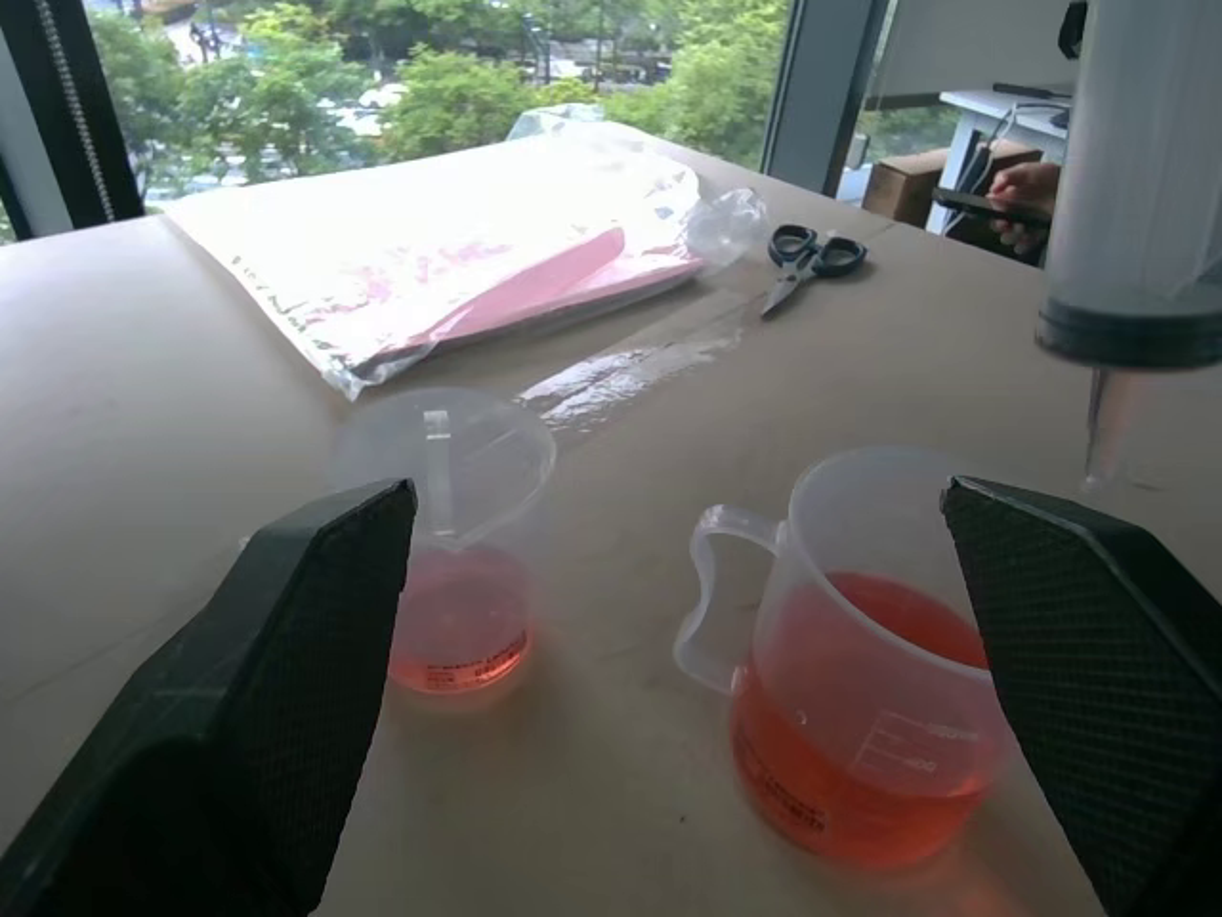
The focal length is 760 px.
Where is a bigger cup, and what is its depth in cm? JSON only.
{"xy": [871, 740], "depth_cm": 19.4}
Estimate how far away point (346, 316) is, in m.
0.435
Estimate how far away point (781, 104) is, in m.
1.026
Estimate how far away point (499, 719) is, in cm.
26.3
